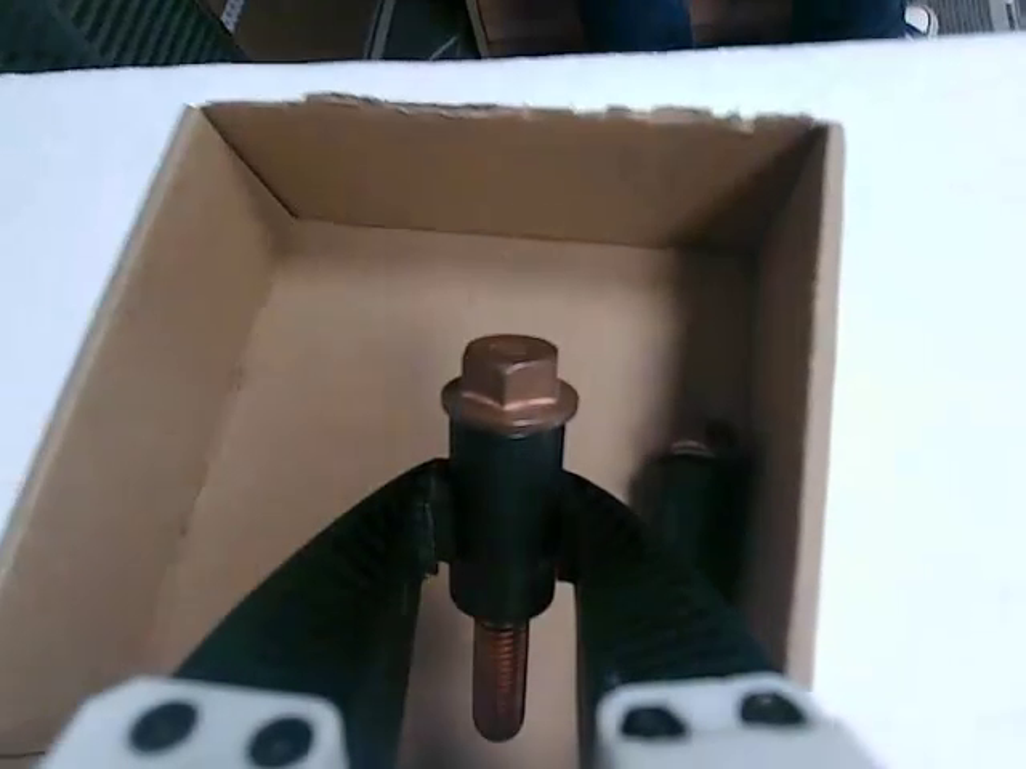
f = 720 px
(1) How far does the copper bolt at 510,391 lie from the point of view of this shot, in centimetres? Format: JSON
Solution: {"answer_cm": 11.4}
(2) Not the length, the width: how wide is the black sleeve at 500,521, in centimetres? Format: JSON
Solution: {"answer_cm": 1.9}
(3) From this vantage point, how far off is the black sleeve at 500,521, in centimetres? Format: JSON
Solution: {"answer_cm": 12.1}
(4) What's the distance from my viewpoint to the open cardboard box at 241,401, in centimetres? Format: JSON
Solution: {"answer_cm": 20.9}
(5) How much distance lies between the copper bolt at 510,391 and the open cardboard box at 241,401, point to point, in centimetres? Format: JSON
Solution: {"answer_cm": 12.5}
